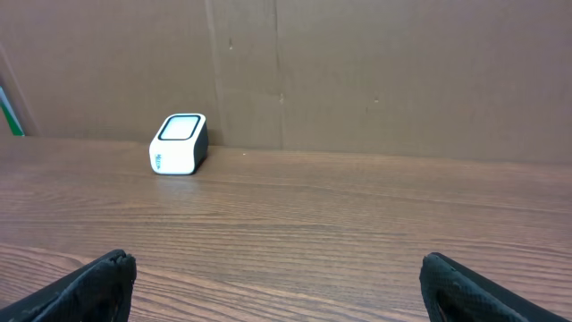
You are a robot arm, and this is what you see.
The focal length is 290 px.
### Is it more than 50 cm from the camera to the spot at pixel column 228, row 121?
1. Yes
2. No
1.

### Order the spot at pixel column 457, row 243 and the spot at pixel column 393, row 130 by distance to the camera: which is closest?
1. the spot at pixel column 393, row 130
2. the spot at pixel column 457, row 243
2.

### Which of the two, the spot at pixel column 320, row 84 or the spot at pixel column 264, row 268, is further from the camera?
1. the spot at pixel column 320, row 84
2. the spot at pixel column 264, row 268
1.

